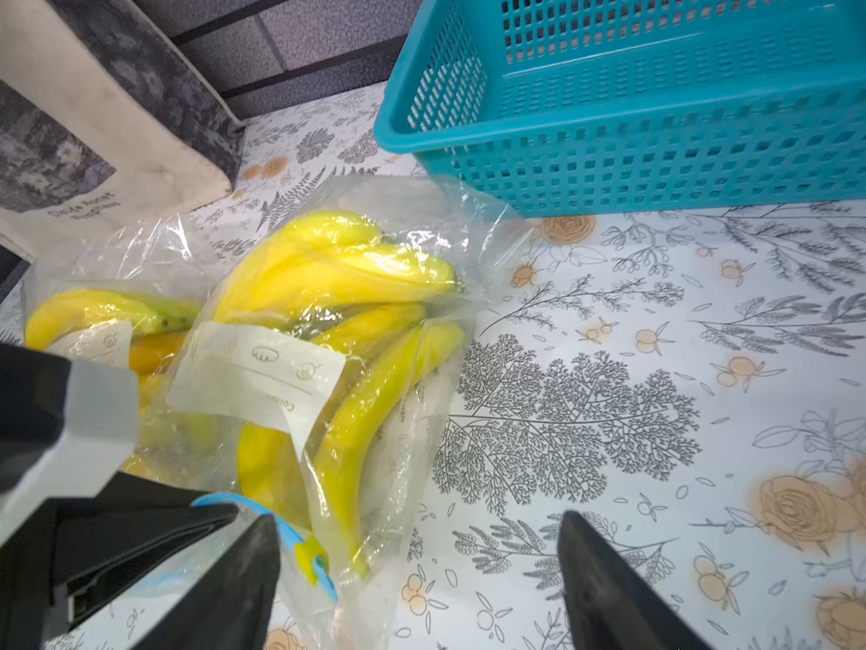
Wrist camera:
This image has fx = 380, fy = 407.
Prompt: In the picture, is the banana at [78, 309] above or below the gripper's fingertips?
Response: above

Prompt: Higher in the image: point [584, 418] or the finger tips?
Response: point [584, 418]

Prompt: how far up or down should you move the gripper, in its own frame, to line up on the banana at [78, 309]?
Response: down by 4.3 cm

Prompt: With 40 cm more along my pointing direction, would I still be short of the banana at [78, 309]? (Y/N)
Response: N

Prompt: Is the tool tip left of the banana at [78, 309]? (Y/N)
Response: N

